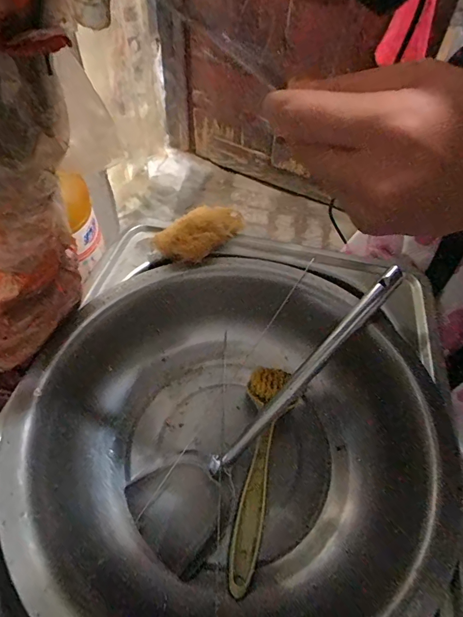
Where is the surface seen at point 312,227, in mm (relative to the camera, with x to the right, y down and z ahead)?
(324, -324, 1507)

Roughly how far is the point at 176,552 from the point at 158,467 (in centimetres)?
7.7

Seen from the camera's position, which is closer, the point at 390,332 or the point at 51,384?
the point at 51,384

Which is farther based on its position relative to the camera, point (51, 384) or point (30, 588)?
point (51, 384)

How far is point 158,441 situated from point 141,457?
2.3cm

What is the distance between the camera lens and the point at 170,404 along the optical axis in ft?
1.39

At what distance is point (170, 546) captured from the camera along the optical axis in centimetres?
33.4

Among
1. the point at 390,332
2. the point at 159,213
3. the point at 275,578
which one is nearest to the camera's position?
the point at 275,578

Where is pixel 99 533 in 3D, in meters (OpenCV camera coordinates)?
(-0.116, 0.198, 0.332)

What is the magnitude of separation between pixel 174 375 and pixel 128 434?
81 mm

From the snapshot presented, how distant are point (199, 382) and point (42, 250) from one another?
0.23 metres

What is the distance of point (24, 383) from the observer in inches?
12.76

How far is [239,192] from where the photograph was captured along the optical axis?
5.553ft

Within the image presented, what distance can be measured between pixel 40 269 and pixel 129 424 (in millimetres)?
195

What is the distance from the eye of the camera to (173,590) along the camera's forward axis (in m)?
0.31

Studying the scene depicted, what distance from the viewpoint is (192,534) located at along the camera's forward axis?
340 mm

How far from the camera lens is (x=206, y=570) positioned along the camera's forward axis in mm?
321

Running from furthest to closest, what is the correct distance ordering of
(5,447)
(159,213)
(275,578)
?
1. (159,213)
2. (275,578)
3. (5,447)

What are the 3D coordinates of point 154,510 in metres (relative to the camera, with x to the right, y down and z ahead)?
(-0.072, 0.188, 0.351)

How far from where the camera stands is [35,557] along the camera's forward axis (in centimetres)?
25.1

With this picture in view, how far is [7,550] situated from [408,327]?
1.306ft

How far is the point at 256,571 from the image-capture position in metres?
0.32

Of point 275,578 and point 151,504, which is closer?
point 275,578
